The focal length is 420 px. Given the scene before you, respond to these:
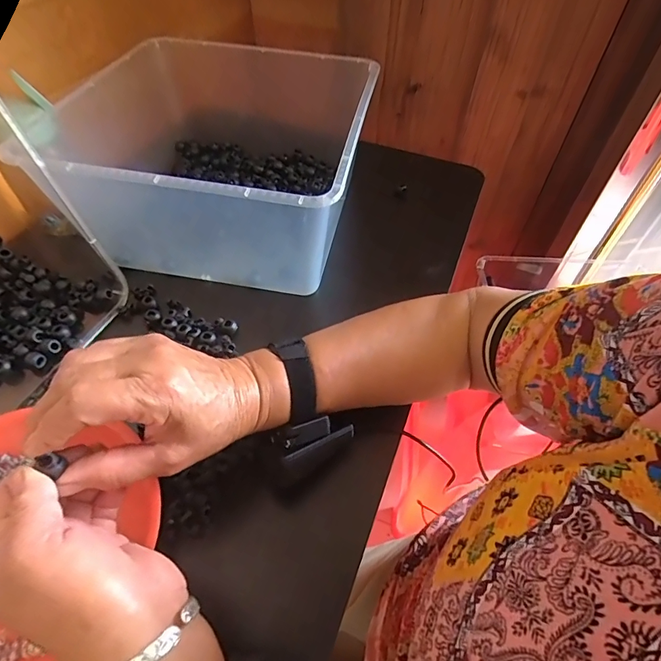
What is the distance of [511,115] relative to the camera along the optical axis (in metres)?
0.64

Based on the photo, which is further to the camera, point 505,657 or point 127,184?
point 127,184

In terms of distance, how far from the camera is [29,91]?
1.387 ft

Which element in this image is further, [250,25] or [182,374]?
[250,25]

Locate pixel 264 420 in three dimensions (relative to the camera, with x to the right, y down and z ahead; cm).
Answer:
(-4.6, 6.3, 29.7)

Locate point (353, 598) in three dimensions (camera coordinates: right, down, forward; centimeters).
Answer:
(2.6, 29.0, 45.9)

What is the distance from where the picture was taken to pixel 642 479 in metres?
0.19

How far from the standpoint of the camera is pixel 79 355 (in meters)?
0.25

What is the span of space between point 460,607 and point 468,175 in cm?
52.9

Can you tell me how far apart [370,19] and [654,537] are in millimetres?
645

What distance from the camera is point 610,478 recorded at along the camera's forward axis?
0.20m

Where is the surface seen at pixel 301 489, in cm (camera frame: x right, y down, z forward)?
(-2.4, 13.3, 35.7)

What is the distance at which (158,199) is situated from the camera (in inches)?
14.25

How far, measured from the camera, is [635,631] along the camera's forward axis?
0.17 m

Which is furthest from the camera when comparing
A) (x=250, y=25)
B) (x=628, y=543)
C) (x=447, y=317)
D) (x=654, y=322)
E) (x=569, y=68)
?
(x=250, y=25)

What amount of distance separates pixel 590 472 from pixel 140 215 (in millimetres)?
399

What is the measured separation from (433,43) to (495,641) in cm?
66.8

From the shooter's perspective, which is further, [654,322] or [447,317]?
[447,317]

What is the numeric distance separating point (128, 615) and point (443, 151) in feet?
2.38

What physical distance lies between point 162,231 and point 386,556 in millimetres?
427

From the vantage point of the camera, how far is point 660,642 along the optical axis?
0.16 metres

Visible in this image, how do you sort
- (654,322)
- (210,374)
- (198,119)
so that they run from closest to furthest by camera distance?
(654,322), (210,374), (198,119)

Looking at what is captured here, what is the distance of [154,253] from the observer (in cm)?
44.5
